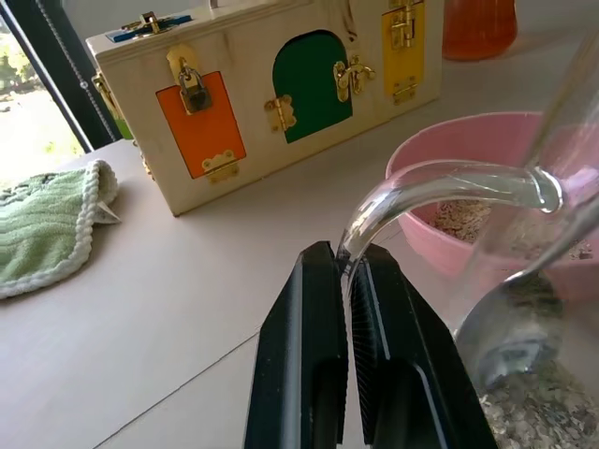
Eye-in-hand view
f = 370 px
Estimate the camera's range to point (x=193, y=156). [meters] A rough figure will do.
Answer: 0.27 m, roughly.
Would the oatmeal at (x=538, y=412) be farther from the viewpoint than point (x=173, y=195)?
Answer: No.
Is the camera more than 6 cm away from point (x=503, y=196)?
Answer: Yes.
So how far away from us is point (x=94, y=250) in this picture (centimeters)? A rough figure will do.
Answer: Close to 28 cm.
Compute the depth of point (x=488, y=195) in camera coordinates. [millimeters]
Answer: 84 mm, roughly.
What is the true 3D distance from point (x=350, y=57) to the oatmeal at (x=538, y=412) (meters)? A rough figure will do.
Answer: About 0.27 m, straight-line.
